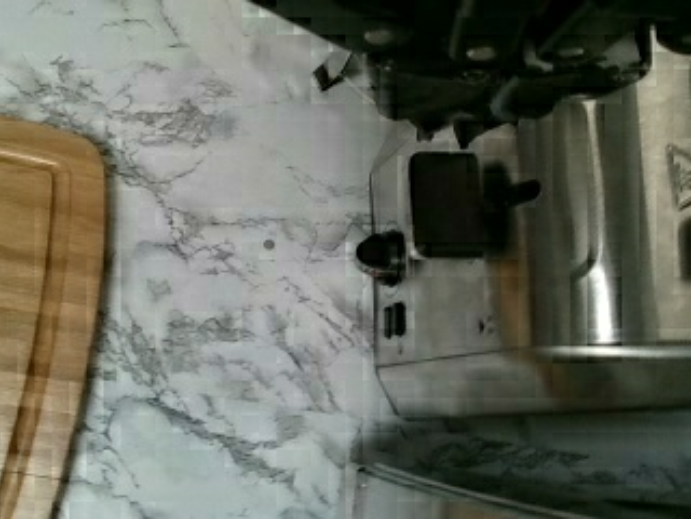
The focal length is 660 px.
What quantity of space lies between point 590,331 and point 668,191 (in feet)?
0.170

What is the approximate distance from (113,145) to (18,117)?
5.0 cm

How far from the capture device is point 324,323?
37.2cm

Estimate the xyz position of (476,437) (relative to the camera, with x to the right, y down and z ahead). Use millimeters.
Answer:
(74, 102, 383)

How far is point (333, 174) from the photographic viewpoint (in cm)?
39.0

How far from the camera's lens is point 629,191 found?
21.7cm

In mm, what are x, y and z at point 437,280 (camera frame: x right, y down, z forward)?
(38, 9, 280)

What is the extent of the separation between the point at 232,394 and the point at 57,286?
4.08 inches

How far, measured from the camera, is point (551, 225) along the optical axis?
0.730 feet

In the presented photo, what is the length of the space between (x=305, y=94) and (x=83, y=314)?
17.8cm

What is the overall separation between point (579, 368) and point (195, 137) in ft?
0.803

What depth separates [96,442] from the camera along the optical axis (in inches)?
12.98

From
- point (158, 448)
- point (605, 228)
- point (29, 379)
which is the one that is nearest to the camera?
point (605, 228)

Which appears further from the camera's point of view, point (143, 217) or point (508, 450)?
point (508, 450)

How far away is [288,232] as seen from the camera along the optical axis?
376 mm

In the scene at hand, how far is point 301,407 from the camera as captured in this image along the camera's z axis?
36.0cm

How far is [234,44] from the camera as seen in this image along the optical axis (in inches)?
15.31

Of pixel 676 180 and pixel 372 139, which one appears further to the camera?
pixel 372 139

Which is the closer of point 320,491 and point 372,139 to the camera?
point 320,491

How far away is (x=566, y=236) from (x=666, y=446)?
10.32 inches

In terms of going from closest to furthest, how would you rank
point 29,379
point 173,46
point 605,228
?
point 605,228 → point 29,379 → point 173,46

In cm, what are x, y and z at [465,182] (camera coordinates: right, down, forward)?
(4.1, -2.7, 23.2)

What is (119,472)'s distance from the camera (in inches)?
13.00
